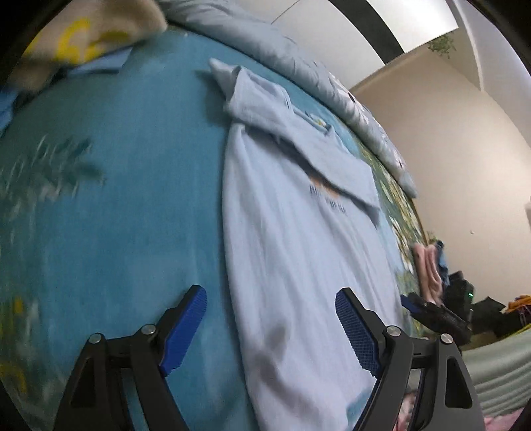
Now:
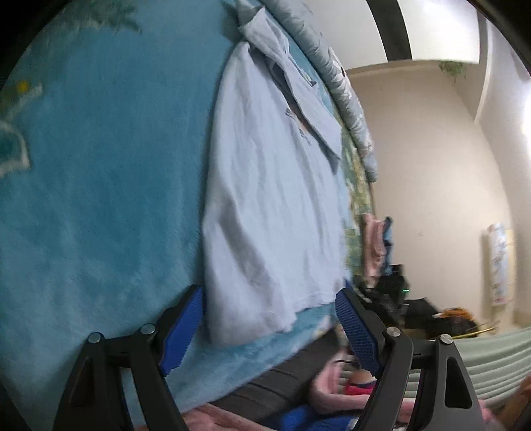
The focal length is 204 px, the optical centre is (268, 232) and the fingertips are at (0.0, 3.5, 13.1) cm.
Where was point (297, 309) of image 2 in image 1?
[349, 406]
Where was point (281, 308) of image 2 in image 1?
[331, 428]
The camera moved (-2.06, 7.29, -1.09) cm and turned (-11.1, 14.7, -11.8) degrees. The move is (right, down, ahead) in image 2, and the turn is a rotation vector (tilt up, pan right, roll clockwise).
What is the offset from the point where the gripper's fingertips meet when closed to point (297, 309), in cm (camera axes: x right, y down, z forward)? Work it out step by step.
Match in image 1: (349, 406)
Lens distortion: too large to triangulate
Depth by eye ≈ 20.3 cm
Right of the camera ≈ 3.0 cm
Down from the camera ≈ 8.1 cm
Offset = (right, down, depth) − fingertips = (3.0, 8.1, 20.3) − (0.0, 3.5, 13.1) = (3.0, 4.6, 7.2) cm
Between the fingers? no
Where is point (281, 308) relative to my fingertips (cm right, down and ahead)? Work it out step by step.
Match in image 1: (331, 428)
Lens distortion: too large to triangulate
Depth by eye ≈ 14.0 cm
Right of the camera ≈ 0.9 cm
Down from the camera ≈ 5.4 cm
Offset = (right, down, depth) − fingertips = (0.9, 5.4, 14.0) − (0.0, 3.5, 13.1) = (0.9, 1.9, 0.9) cm
Between the fingers? no
